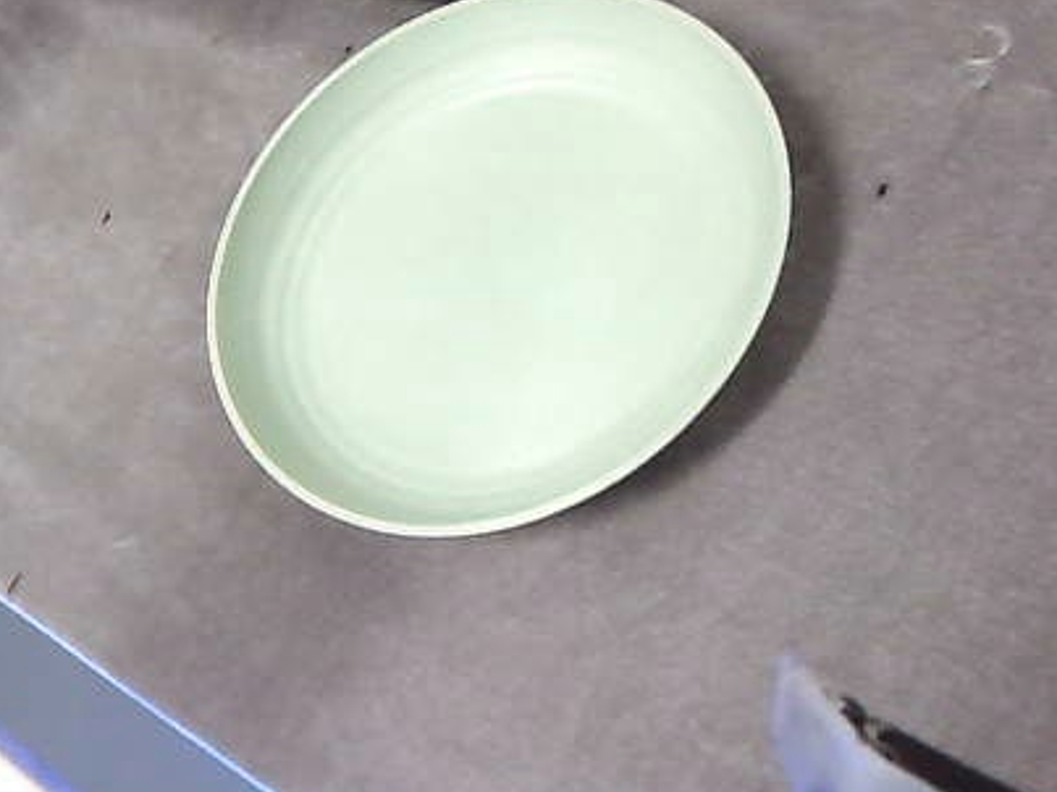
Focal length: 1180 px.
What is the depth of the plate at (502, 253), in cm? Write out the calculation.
Actual size ≈ 19.4 cm
Edges: (277, 478), (719, 37)
Apparent size = √((719 - 277)² + (478 - 37)²) = 624 px
Distance = focal length × actual size / apparent size = 1180 × 19.4 / 624 = 36.7 cm
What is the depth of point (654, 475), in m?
0.356
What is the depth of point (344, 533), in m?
0.396
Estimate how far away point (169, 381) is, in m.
0.449
